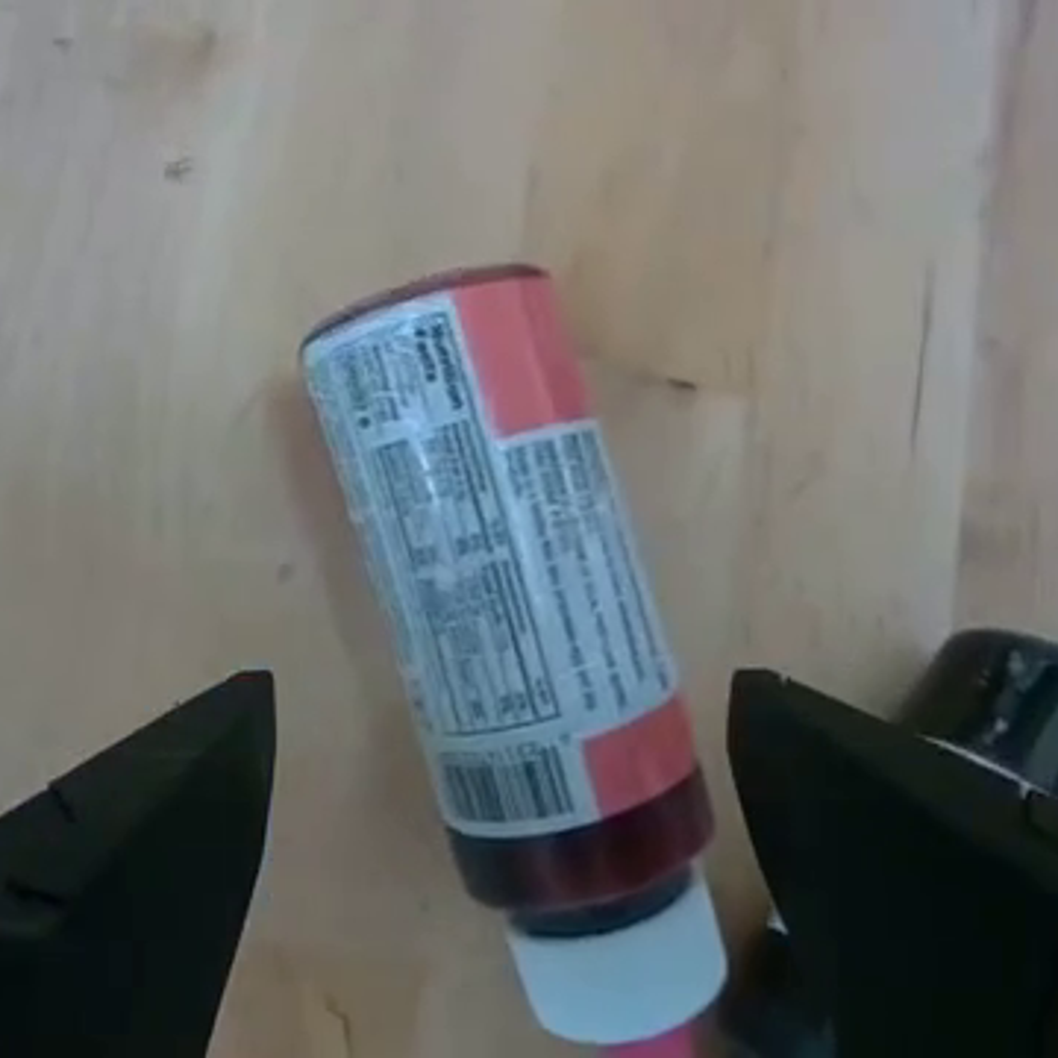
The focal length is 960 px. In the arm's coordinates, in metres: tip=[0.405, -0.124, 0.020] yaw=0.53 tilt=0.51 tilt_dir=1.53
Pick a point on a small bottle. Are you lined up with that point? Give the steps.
Small bottle: pixel (501, 636)
Where the gripper would land: (503, 702)
Offset right in the image ≈ 0.000 m
Offset up in the image ≈ 0.008 m
Image right, in the arm's axes = (cos(yaw), sin(yaw)) = (cos(0.53), sin(0.53)) = (0.863, 0.506)
Image up, in the arm's axes = (-sin(yaw), cos(yaw)) = (-0.506, 0.863)
Move = offset right · image right + offset up · image up = 0.000 · (0.863, 0.506) + 0.008 · (-0.506, 0.863) = (-0.004, 0.007) m
New position = tip + move = (0.405, -0.124) + (-0.004, 0.007) = (0.401, -0.117) m
Distance to move = √((-0.004)² + 0.007²) = 0.008 m
Lined up (within 0.02 m)? 0.008 < 0.02, so yes
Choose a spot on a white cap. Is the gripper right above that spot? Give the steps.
White cap: pixel (618, 974)
Where the gripper would land: (503, 702)
Offset right in the image ≈ 0.016 m
Offset up in the image ≈ -0.034 m
Image right, in the arm's axes = (cos(yaw), sin(yaw)) = (cos(0.53), sin(0.53)) = (0.863, 0.506)
Image up, in the arm's axes = (-sin(yaw), cos(yaw)) = (-0.506, 0.863)
Move = offset right · image right + offset up · image up = 0.016 · (0.863, 0.506) + (-0.034) · (-0.506, 0.863) = (0.031, -0.021) m
New position = tip + move = (0.405, -0.124) + (0.031, -0.021) = (0.436, -0.145) m
Distance to move = √(0.031² + (-0.021)²) = 0.037 m
Lined up (within 0.02 m)? 0.037 ≥ 0.02, so no
